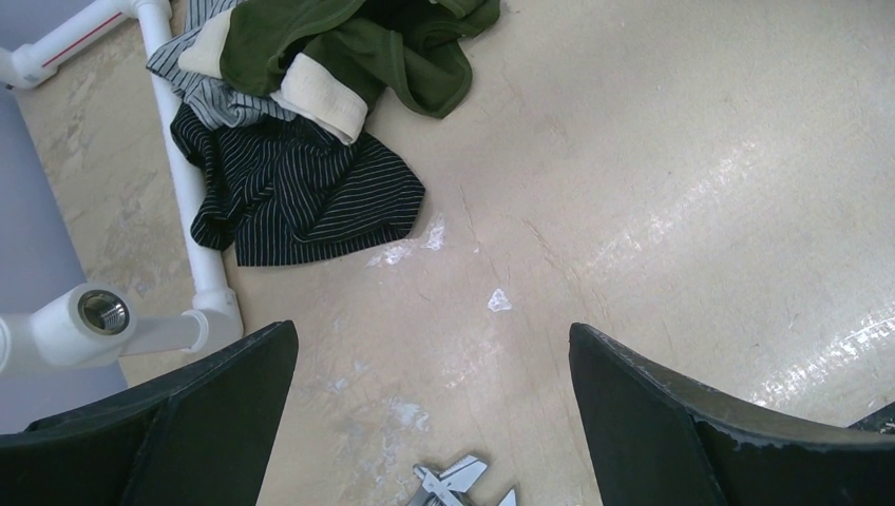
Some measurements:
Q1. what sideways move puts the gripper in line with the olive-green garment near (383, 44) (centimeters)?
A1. left 4.3 cm

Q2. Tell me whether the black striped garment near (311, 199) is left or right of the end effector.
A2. left

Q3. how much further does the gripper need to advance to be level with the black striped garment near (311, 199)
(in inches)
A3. about 7.6 in

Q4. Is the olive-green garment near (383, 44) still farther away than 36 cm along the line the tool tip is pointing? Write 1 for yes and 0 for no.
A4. 0

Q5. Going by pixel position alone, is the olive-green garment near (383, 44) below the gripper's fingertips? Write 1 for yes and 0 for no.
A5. 0

